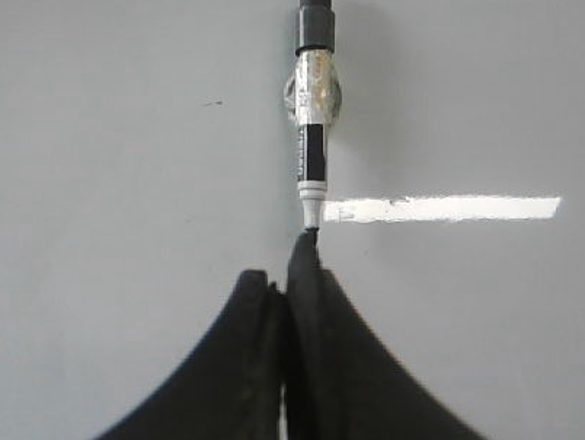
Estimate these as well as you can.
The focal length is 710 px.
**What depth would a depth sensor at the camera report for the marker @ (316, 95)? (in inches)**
Roughly 13.5in

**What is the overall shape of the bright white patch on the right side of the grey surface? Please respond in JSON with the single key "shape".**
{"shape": "long, narrow strip"}

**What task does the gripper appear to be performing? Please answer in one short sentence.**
The gripper appears to be reaching for or handling a marker.

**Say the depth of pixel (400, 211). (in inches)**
Roughly 14.2in

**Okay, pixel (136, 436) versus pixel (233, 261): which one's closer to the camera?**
Pixel (136, 436)

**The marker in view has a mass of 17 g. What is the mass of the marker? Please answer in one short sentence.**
The marker has a mass of 17 g.

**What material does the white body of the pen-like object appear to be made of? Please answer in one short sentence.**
It appears to be made of plastic.

